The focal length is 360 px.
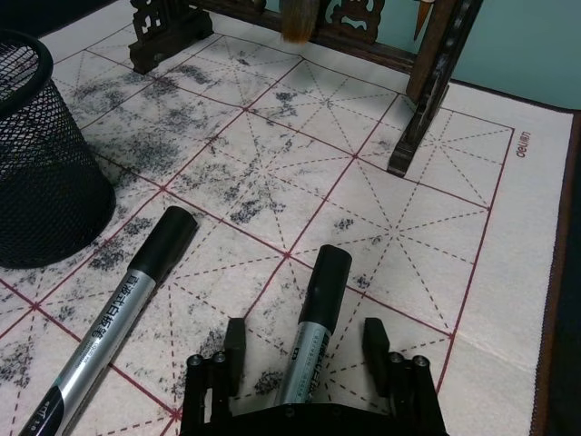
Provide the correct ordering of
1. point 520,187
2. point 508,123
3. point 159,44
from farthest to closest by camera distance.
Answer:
point 159,44, point 508,123, point 520,187

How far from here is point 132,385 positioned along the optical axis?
0.17 metres

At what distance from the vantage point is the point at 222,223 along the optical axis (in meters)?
0.23

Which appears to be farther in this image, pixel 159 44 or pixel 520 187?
pixel 159 44

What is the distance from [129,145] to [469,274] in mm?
251

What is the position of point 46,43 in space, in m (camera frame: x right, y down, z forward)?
(-0.247, -0.179, 0.361)

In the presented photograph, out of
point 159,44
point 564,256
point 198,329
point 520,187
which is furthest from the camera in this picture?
point 159,44

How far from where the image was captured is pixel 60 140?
0.589 ft

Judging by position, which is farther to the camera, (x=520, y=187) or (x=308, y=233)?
(x=520, y=187)

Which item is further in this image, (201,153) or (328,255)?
(201,153)

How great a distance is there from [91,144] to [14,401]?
0.18 metres

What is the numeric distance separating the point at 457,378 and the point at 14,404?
0.21 meters

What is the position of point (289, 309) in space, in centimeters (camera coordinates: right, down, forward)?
(0.0, 5.0, 19.5)

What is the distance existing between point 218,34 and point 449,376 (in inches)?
14.66

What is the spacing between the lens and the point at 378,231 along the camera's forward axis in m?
0.23

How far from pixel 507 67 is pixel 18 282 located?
15.97 inches

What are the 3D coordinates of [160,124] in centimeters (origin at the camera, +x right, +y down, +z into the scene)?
(-10.3, -7.5, 28.5)

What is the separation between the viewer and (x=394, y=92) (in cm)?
32.1

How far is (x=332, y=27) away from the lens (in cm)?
25.9

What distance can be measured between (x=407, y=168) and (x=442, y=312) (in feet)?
0.34

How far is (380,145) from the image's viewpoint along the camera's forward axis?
0.28 m

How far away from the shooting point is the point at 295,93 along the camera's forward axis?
31.4 centimetres

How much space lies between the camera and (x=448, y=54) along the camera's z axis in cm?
21.5
